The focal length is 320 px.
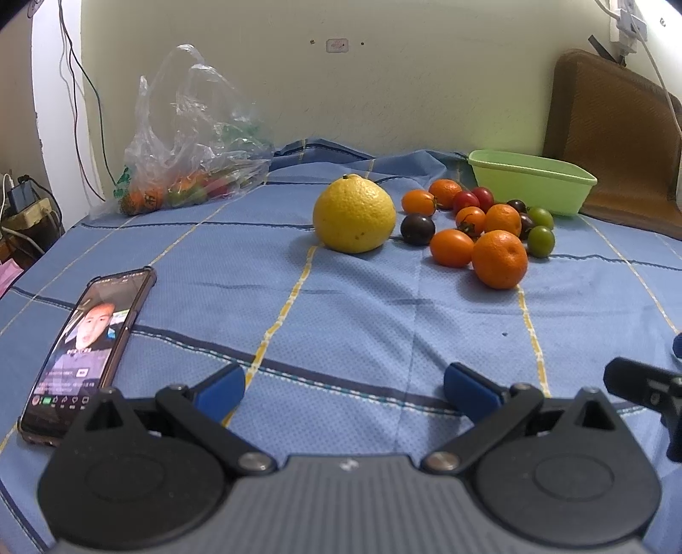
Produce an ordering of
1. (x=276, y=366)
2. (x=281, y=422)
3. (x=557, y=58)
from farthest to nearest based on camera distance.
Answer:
(x=557, y=58)
(x=276, y=366)
(x=281, y=422)

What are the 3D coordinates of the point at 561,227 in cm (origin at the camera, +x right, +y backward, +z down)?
(24.2, -29.7, -7.4)

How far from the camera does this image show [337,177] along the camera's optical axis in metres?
0.43

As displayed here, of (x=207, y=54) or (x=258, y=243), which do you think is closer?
(x=258, y=243)

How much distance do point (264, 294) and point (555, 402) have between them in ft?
0.59

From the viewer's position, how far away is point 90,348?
0.506ft

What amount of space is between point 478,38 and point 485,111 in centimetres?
12.7

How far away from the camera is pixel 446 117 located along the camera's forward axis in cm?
42.9

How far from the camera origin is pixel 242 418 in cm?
13.6

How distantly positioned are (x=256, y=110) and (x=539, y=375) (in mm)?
531

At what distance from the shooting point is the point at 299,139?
18.93 inches

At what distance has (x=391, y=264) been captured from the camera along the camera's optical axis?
0.774 ft

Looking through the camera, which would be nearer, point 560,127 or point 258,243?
point 258,243

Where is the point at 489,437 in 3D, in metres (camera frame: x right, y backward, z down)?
(0.034, -0.066, 0.035)

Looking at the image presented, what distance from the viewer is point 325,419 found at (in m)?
0.14

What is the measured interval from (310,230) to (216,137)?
242 mm

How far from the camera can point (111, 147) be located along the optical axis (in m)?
0.49

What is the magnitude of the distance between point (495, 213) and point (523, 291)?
0.08 meters

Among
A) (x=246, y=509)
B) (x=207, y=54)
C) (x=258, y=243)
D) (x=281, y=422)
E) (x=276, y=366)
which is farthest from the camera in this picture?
(x=207, y=54)

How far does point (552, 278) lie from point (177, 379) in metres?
0.27

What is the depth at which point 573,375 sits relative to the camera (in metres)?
0.14

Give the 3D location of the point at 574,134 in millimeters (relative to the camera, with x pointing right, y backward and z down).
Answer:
(372, -376, -262)

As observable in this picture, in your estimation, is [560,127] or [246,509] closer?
[246,509]
